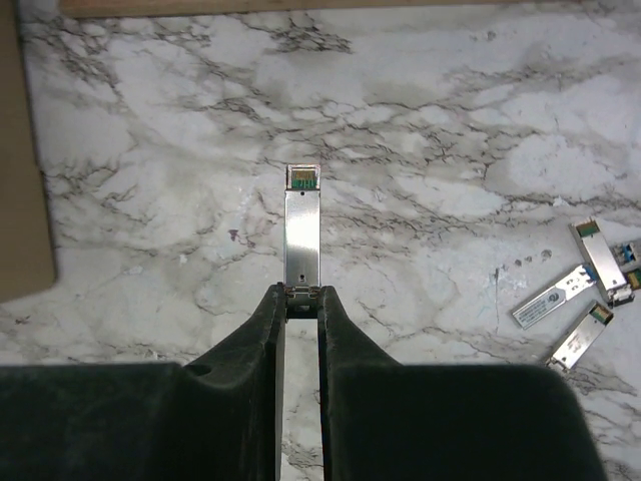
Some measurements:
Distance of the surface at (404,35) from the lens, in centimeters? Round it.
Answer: 30
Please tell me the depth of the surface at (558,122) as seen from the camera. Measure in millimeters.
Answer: 275
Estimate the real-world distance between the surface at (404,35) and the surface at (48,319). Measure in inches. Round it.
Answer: 15
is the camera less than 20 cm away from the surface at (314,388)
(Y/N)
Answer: N
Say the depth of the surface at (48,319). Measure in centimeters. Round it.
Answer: 32
